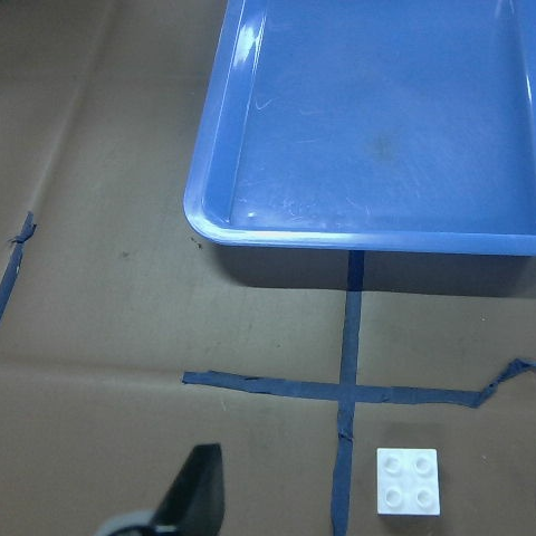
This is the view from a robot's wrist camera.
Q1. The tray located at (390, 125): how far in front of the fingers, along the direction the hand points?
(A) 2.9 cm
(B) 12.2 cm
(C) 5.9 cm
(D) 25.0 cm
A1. D

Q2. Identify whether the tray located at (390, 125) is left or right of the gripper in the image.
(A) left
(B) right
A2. B

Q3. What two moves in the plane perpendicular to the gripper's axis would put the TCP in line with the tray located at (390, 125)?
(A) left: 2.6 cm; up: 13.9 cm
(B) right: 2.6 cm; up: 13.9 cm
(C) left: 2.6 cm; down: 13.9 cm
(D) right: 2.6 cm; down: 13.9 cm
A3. B

